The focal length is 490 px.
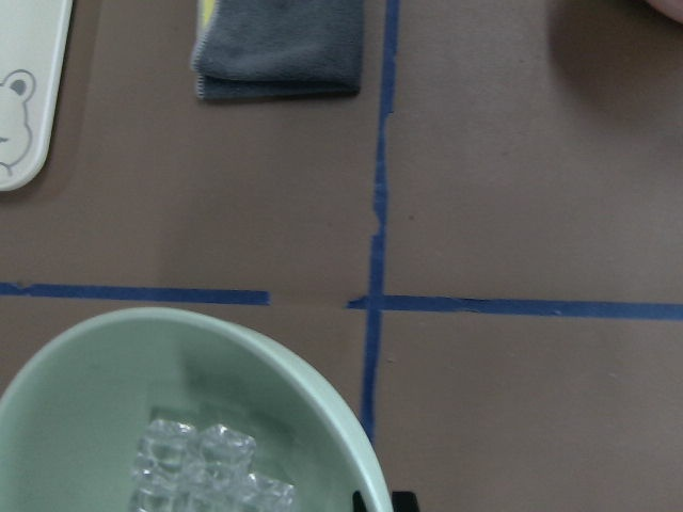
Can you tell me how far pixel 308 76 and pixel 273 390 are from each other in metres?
0.24

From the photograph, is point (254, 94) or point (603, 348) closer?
point (603, 348)

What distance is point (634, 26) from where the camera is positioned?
0.33 meters

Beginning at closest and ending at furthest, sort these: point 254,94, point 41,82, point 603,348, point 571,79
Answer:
point 603,348 < point 571,79 < point 254,94 < point 41,82

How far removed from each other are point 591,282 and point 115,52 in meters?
0.39

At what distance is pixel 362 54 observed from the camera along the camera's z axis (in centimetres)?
35.2

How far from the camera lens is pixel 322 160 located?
0.35 metres

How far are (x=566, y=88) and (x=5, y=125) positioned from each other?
0.42m

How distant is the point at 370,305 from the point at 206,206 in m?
0.14

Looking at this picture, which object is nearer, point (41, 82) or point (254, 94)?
point (254, 94)

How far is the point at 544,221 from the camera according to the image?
1.037 ft

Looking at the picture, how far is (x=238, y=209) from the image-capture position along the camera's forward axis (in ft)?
1.16

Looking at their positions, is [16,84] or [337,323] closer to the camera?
[337,323]

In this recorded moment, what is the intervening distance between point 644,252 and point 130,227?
0.35 meters

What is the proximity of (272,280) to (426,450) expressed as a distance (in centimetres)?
14.8

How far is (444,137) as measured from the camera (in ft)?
1.10

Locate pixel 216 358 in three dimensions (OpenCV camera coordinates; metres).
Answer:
(-0.048, 0.040, 0.187)

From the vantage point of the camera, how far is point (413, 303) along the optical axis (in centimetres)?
32.2

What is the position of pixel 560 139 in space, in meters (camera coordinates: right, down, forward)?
(0.143, -0.075, 0.323)

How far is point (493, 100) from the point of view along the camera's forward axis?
0.33 metres

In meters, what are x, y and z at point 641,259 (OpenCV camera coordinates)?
(0.184, 0.003, 0.303)

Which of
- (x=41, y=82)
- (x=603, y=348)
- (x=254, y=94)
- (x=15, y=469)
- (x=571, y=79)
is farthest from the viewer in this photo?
(x=41, y=82)

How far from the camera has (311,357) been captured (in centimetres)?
32.7
